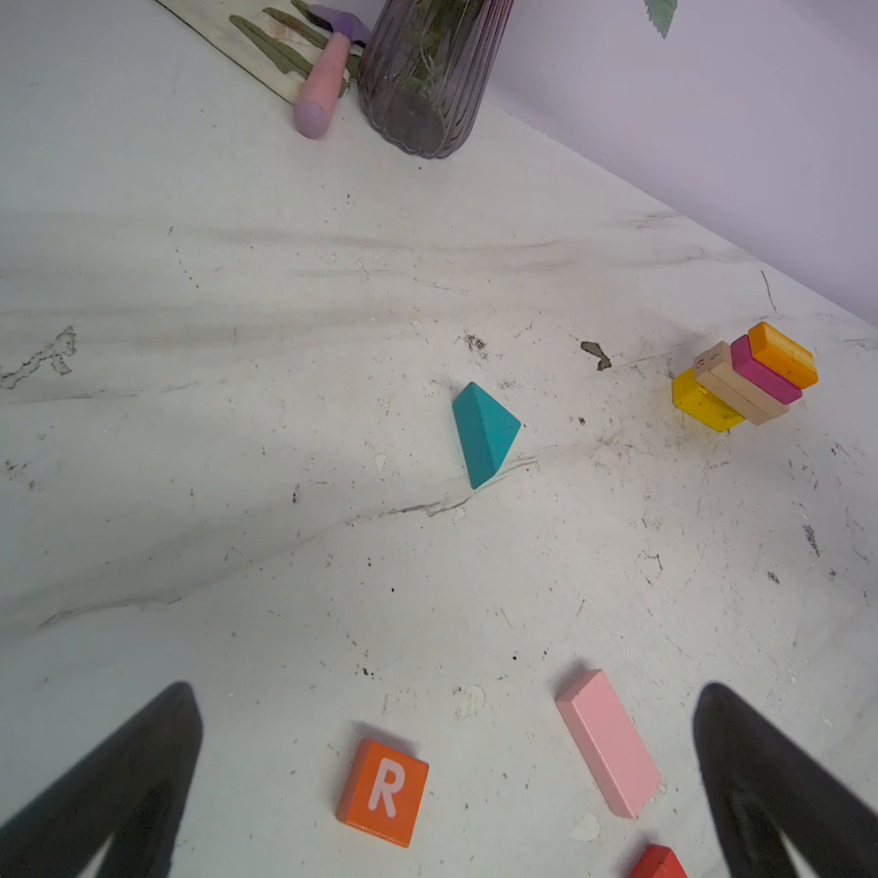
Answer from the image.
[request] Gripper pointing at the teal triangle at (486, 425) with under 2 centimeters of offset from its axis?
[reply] no
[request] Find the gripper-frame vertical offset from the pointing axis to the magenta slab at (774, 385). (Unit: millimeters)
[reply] down 59 millimeters
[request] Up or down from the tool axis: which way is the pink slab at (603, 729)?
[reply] down
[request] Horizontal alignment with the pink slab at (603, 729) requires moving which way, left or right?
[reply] right
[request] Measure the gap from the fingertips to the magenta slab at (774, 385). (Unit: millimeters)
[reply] around 409 millimeters
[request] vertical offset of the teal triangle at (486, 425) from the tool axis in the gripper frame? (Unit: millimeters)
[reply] down 43 millimeters
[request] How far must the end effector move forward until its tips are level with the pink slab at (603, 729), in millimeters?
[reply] around 108 millimeters
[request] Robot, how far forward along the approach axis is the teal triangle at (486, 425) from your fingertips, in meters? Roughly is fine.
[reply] around 0.21 meters
